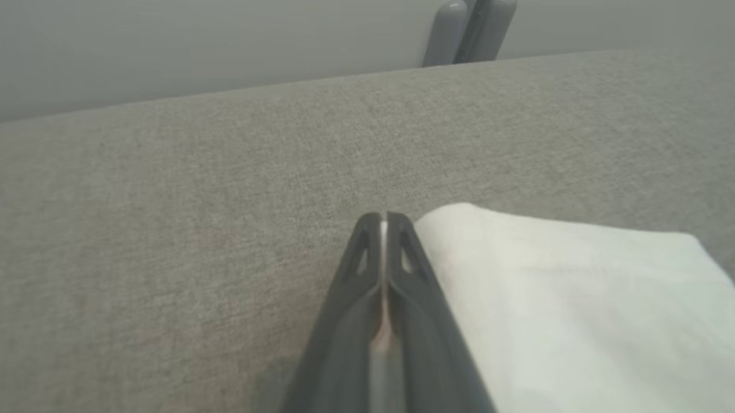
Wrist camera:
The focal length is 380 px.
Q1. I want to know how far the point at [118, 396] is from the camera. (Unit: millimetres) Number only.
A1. 93

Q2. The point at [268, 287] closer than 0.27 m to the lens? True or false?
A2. True

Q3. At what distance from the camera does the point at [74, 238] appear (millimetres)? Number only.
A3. 118

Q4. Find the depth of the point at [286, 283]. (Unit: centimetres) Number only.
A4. 11.1

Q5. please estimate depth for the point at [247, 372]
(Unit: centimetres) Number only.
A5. 9.7

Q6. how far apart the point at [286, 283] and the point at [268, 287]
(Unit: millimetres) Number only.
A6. 5

